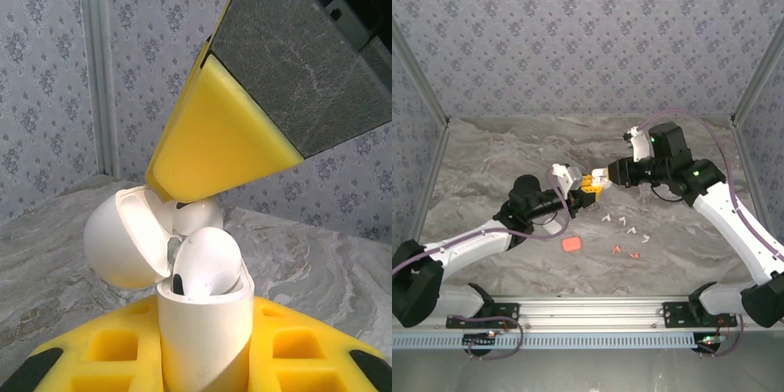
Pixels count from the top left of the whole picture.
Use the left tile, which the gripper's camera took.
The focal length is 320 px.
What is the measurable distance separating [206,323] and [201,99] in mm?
50

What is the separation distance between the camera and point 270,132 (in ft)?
0.252

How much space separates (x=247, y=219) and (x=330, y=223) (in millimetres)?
196

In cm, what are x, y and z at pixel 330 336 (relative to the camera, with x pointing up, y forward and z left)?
(-2.9, 6.5, -2.8)

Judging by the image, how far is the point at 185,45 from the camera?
662 mm

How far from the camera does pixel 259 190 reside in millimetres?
726

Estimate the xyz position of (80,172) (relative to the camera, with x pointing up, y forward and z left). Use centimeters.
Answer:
(5.7, 78.8, 28.3)

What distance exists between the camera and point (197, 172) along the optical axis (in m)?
0.087

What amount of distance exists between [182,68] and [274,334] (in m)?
0.690

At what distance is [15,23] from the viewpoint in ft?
1.834

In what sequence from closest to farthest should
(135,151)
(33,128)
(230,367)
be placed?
(230,367), (33,128), (135,151)

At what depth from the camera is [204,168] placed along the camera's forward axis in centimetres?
8.6

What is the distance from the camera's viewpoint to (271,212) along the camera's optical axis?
2.415 feet

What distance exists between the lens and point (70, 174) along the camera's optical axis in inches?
29.88

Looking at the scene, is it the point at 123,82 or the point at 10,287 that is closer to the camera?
the point at 10,287

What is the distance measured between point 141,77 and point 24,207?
37.9 centimetres

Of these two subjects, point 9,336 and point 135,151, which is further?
point 135,151
